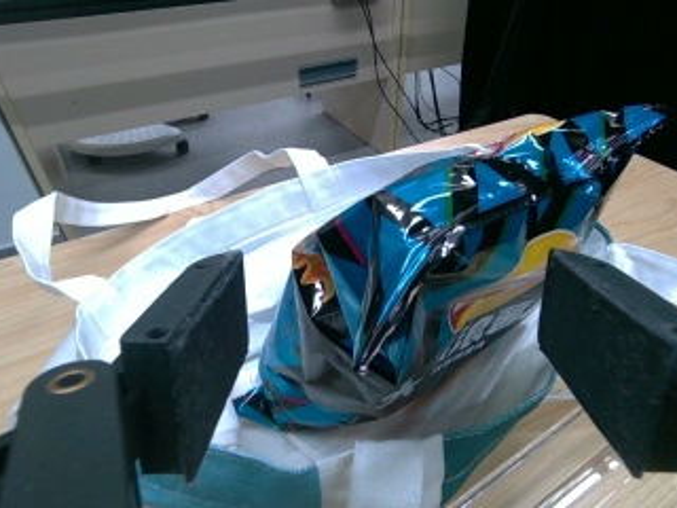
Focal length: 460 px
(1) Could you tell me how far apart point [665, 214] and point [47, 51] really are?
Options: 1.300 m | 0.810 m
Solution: 1.300 m
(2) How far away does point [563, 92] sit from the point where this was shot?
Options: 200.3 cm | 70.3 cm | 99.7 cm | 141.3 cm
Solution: 141.3 cm
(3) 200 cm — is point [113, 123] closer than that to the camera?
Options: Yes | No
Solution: Yes
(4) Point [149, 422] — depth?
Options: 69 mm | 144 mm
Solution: 69 mm
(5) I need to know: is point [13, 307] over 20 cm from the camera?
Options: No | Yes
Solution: Yes
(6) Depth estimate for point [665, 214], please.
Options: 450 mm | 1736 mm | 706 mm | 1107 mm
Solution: 450 mm
